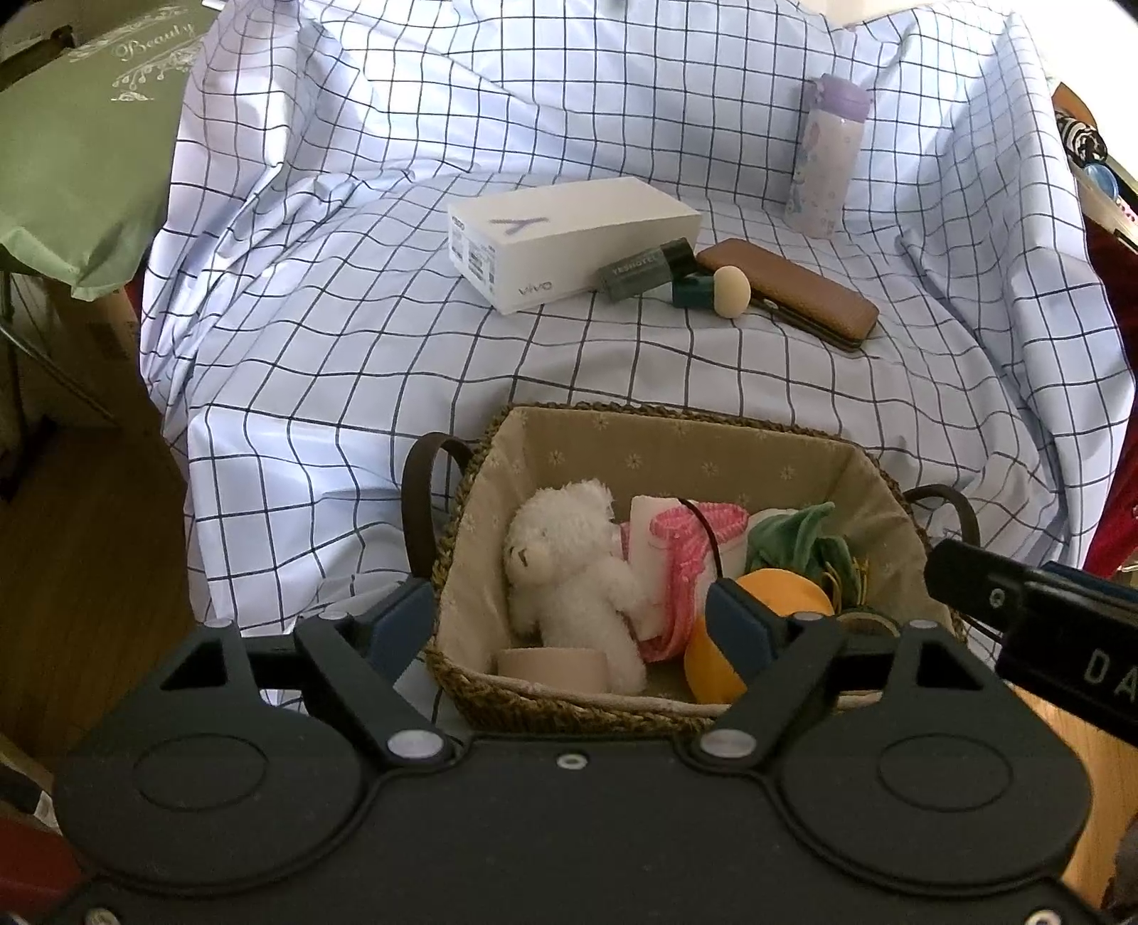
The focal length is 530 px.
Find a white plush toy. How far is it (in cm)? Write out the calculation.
Pixel: (570, 585)
Opposite edges: (511, 621), (634, 574)
Apparent span = sqrt((634 - 511)^2 + (621 - 574)^2) = 132 px
Real span: about 6.4 cm
Depth = focal length * real span / apparent span = 530 * 6.4 / 132 = 25.7 cm
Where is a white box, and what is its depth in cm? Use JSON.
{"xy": [531, 245], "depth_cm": 32.4}
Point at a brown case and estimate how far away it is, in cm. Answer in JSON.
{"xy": [808, 300], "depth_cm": 36.1}
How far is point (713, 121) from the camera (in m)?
0.487
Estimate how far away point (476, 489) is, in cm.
24.5
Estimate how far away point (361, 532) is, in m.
0.308
